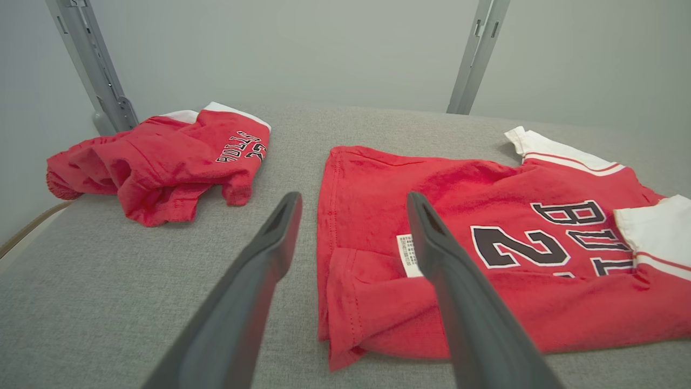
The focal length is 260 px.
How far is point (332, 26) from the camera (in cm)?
66.2
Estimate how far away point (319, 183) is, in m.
0.28
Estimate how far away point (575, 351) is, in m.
0.18
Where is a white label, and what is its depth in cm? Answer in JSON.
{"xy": [406, 255], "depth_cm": 19.2}
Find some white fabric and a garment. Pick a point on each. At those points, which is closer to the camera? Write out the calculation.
White fabric: pixel (531, 143), depth ≈ 33.8 cm
Garment: pixel (190, 150), depth ≈ 25.2 cm
Comparison: 25.2 < 33.8
Answer: garment
